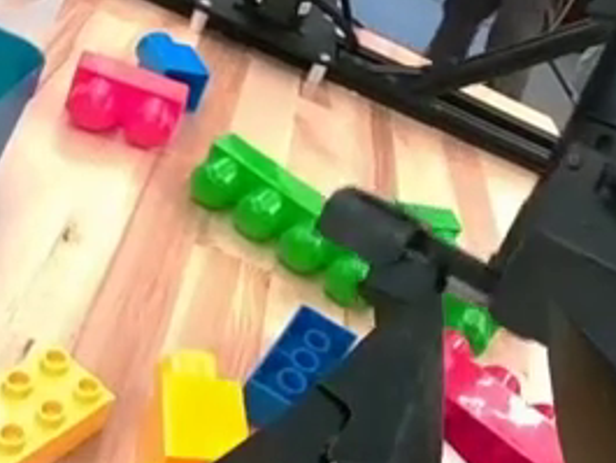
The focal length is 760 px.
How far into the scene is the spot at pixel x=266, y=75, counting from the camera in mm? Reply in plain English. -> Depth: 624 mm.
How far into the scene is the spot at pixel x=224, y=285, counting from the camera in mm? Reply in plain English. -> Depth: 403 mm.
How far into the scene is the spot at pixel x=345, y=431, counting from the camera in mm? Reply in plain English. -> Depth: 66 mm.
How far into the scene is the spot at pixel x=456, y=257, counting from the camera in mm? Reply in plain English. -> Depth: 271 mm.
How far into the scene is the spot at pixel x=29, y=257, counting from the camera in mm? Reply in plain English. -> Depth: 365 mm.
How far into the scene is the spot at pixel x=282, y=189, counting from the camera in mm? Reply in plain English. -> Depth: 435 mm.
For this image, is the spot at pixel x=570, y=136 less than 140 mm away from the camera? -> No.
